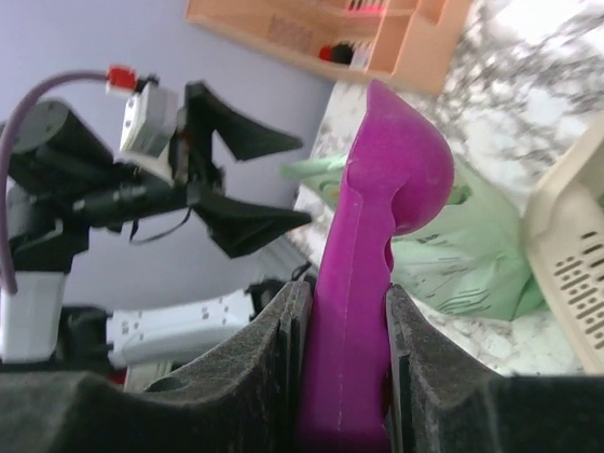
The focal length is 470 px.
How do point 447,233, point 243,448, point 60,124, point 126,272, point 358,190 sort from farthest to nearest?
point 126,272 → point 60,124 → point 447,233 → point 358,190 → point 243,448

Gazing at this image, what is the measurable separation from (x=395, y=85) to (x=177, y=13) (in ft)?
1.231

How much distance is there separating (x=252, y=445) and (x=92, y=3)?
2.658ft

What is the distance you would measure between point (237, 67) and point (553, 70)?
54.0 cm

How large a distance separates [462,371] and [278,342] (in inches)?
1.51

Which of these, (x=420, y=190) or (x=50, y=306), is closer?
(x=420, y=190)

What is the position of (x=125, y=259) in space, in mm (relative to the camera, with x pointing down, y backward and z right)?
(60, -903, -318)

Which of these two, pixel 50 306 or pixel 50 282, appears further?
pixel 50 306

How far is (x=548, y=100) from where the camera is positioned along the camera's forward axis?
19.44 inches

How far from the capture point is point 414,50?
60.0 centimetres

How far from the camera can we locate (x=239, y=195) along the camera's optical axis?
0.944 metres

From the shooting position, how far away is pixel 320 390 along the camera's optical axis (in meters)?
0.107

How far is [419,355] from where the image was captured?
0.273 ft

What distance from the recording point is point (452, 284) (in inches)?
17.17

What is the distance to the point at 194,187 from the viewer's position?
0.407 m

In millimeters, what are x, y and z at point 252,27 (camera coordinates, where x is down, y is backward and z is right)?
(-338, -814, -81)

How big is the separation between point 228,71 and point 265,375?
82.8cm

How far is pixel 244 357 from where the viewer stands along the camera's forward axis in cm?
8.7

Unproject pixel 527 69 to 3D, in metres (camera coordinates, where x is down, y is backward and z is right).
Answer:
(-0.187, -0.523, 0.267)

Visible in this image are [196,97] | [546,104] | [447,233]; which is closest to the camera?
[447,233]

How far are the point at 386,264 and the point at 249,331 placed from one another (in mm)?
60

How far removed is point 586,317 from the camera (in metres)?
0.342

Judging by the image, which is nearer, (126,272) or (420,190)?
(420,190)
